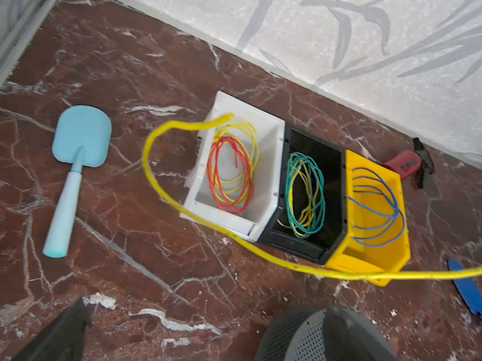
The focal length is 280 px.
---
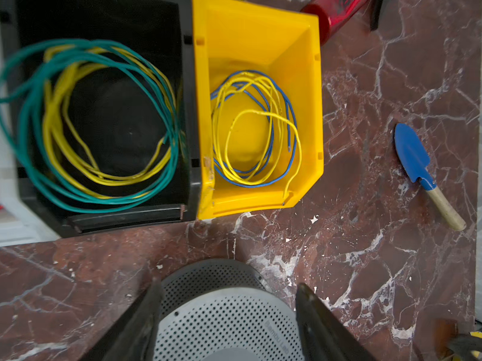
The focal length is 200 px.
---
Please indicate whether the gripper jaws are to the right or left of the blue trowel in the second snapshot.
left

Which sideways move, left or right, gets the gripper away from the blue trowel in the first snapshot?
right

